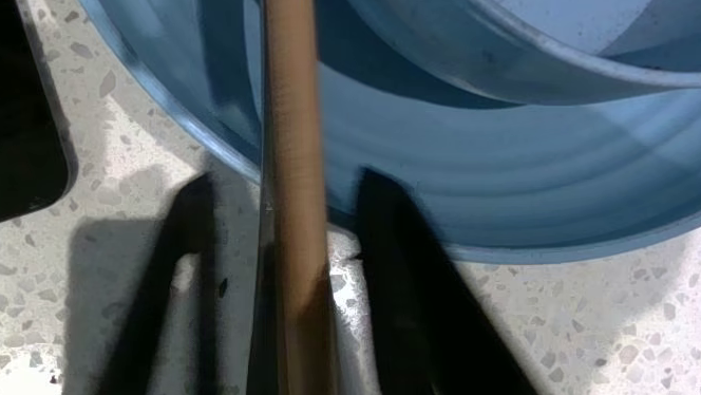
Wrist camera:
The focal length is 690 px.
From where this photo was taken, how far away is the surface at (100, 140)?
Answer: 147mm.
I want to know how far the surface at (675, 331) is from the camera.
Answer: 184mm.
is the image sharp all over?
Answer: No, the gripper fingers and the rod look blurry while the speckled surface is fairly clear.
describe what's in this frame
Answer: A wrist-camera view shows a long brown rod running between dark gripper fingers, over blue round dishware on a speckled light countertop, with part of a black object at the left edge.
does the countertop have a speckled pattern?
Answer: Yes, it's speckled.
distance the surface at (4, 359) and the blue plate at (496, 189)
Answer: 117mm.
